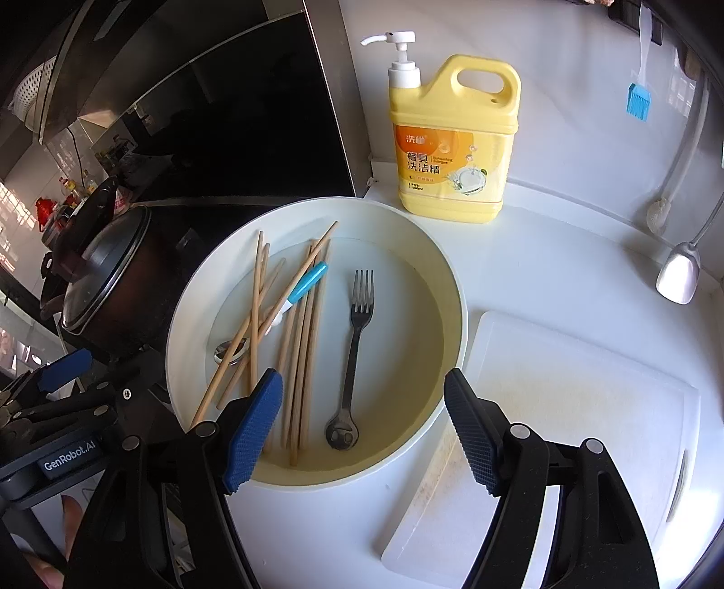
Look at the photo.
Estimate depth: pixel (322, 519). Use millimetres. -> Around 202 millimetres
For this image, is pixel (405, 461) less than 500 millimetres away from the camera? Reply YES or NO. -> YES
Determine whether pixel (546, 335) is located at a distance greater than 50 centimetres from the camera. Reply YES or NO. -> NO
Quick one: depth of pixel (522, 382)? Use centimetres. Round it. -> Around 23 centimetres
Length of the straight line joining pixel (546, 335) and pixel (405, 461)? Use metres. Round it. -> Around 0.19 metres
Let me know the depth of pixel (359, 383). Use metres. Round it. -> Around 0.24 metres
